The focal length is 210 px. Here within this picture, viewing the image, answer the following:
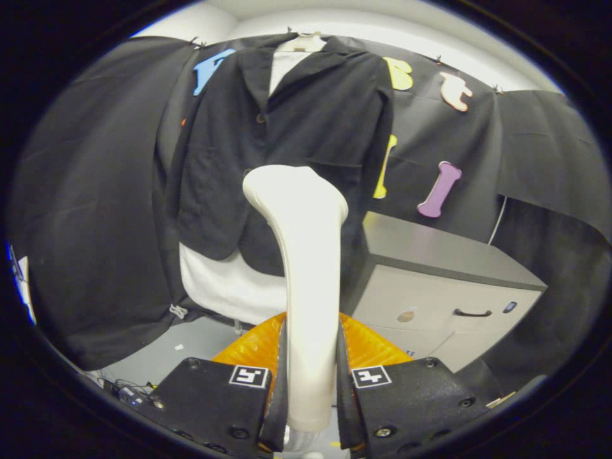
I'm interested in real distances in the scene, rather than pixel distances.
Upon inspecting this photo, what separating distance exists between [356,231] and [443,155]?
68.4 centimetres

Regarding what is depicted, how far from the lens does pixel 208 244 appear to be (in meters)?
0.379

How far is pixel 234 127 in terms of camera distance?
0.333 meters

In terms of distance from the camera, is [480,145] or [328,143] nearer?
[328,143]

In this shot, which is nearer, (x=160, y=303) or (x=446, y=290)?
(x=446, y=290)

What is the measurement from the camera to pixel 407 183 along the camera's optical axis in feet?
2.536

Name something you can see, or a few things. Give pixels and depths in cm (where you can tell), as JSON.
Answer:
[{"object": "white garment steamer", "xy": [305, 255]}, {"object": "grey cabinet", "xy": [444, 287], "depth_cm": 28.7}, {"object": "white shirt", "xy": [226, 287], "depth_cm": 39.8}, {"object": "black jacket", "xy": [284, 146], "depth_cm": 33.1}]

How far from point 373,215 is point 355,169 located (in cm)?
23.2

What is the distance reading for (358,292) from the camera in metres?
0.309

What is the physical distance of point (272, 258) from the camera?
0.381 meters

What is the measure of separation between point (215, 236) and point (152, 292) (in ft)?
3.660

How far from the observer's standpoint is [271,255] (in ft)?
1.246

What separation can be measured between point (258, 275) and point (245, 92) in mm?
421

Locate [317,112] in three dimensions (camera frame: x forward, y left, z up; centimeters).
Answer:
(31.4, -1.7, 23.7)

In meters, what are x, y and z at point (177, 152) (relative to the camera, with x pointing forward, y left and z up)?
(0.363, 0.281, 0.194)

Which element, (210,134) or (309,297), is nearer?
(309,297)

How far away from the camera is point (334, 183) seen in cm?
33.9

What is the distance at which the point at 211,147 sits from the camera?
34.4 cm
